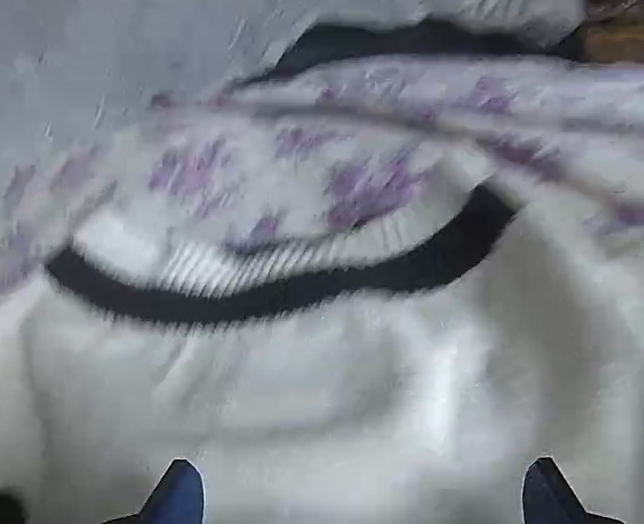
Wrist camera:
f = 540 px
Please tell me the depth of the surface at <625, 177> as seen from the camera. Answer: 21.3 cm
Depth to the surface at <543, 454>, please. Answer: 13.3 cm
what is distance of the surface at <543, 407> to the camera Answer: 14.5 cm
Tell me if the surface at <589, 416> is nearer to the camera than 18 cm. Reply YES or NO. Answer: YES
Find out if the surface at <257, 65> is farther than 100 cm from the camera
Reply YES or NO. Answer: NO
